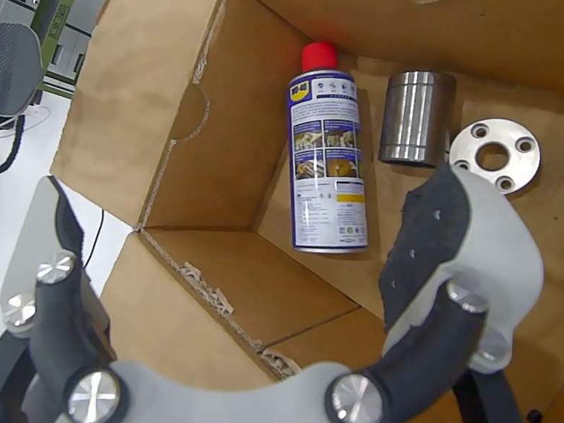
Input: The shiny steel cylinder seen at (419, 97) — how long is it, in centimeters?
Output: 7.4 cm
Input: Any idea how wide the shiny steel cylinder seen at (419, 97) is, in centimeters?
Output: 5.0 cm
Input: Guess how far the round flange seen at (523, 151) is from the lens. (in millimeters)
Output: 237 mm
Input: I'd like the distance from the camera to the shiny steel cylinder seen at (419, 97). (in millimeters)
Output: 263 mm
